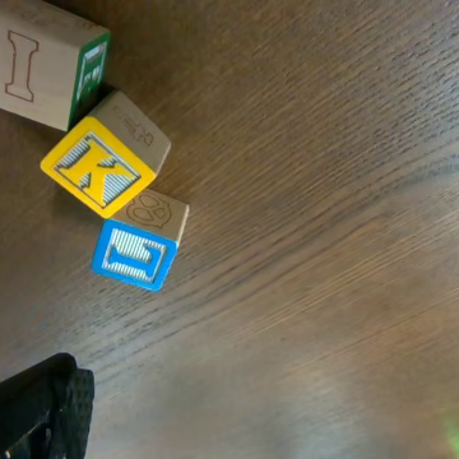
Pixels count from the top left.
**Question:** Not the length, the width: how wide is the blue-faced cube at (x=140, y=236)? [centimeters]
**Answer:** Around 2.9 centimeters across.

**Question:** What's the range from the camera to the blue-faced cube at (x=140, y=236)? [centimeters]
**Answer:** Roughly 16.5 centimeters from the viewpoint.

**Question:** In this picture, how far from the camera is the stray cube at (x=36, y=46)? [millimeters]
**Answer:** The stray cube at (x=36, y=46) sits about 122 millimeters away.

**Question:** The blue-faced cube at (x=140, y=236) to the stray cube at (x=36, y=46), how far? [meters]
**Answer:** 0.073 meters

